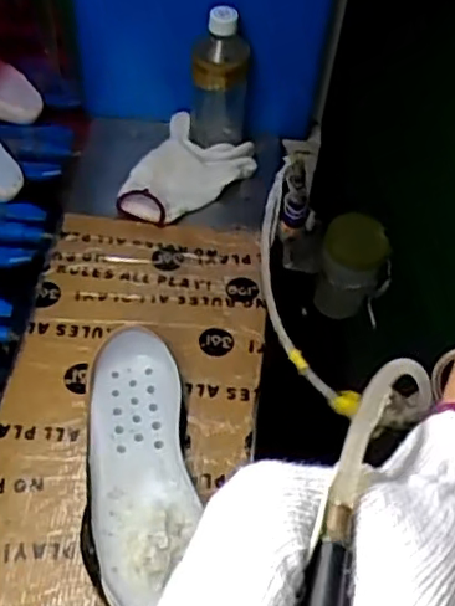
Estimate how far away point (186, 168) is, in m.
0.777
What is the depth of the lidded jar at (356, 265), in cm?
88.5
